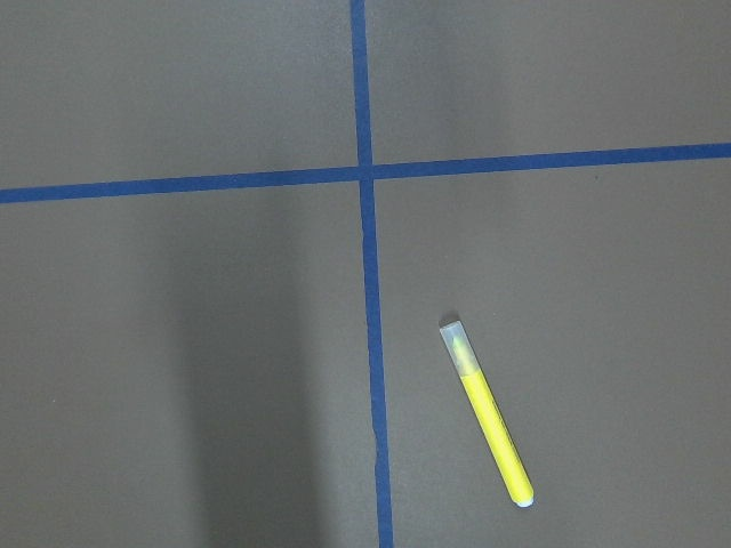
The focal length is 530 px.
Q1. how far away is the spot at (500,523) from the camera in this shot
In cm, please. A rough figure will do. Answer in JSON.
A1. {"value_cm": 37}

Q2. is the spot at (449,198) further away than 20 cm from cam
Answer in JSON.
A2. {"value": true}

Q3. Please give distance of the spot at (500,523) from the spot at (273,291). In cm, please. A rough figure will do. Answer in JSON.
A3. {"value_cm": 23}

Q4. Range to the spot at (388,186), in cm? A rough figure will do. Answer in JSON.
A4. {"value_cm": 37}

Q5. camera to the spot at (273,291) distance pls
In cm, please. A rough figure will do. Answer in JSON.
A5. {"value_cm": 37}

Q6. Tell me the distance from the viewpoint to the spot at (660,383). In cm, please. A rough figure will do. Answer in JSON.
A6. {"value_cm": 37}

